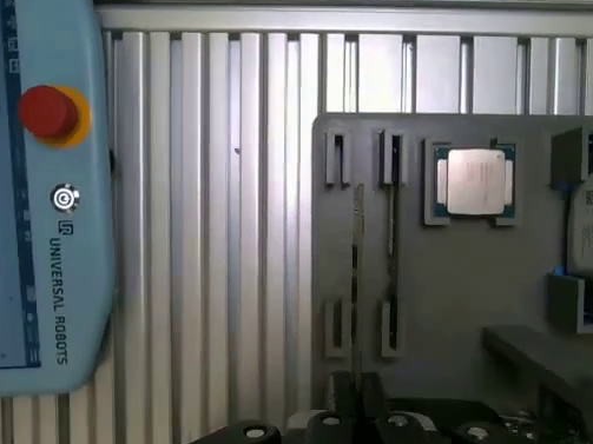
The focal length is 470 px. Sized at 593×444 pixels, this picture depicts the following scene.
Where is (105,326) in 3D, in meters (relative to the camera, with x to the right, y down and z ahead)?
(-0.132, 0.073, 0.324)

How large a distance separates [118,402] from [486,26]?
36.6cm

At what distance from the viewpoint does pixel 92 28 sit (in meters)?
0.291

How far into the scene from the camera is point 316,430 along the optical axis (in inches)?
4.05

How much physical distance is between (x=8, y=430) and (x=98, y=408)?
6.9cm

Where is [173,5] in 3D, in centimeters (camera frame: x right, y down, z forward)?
(-8.4, -14.9, 32.8)

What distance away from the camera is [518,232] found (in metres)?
0.306

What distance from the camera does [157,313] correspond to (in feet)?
1.060

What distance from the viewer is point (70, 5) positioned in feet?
0.947

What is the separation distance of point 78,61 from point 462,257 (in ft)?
0.892

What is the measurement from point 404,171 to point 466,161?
44 millimetres

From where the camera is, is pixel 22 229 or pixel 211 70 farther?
pixel 211 70

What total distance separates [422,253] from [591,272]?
102 millimetres

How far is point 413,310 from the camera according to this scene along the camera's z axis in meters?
0.309

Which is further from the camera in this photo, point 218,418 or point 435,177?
point 218,418

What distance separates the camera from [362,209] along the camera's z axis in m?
0.309

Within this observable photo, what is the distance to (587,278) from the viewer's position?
0.277 meters

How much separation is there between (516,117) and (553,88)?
0.038 meters

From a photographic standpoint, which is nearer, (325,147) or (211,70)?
(325,147)

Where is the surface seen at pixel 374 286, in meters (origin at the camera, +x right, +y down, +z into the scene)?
(0.053, 0.044, 0.309)

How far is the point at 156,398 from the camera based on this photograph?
322mm
